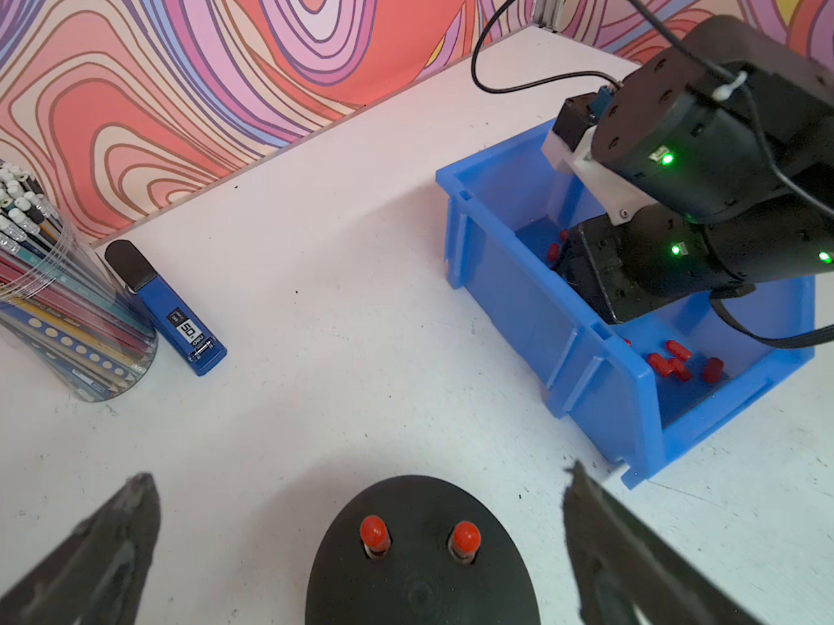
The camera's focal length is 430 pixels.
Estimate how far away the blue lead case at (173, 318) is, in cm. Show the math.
Actual size ≈ 15.5 cm
Opposite edges: (108, 245), (214, 364)
Size in pixels = √((214 − 108)² + (364 − 245)²) = 159 px
Distance from the camera = focal length × actual size / size in pixels = 430 × 15.5 / 159 = 41.9 cm
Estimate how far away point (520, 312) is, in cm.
34.0
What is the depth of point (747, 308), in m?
0.310
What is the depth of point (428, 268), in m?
0.446
